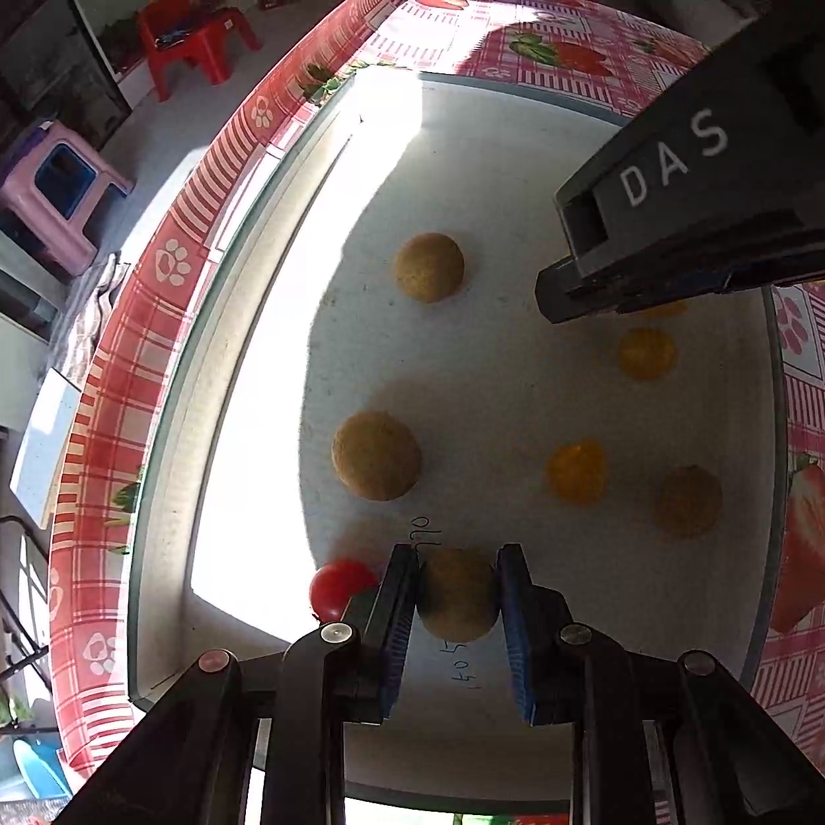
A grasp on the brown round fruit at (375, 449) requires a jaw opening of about 27 millimeters.
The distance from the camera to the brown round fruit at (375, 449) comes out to 115 millimeters.
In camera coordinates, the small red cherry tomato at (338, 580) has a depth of 111 millimeters.
